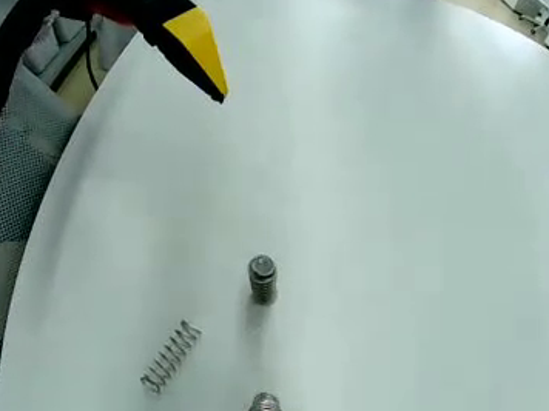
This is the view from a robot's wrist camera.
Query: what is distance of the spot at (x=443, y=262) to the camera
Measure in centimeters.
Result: approximately 23.6 cm
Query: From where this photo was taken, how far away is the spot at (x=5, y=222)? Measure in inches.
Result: approximately 9.5 in
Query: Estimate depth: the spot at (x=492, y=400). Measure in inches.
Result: approximately 7.1 in
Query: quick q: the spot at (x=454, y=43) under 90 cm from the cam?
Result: yes
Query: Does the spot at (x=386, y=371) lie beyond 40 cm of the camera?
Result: no
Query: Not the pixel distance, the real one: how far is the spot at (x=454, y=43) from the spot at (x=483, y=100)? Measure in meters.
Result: approximately 0.144 m
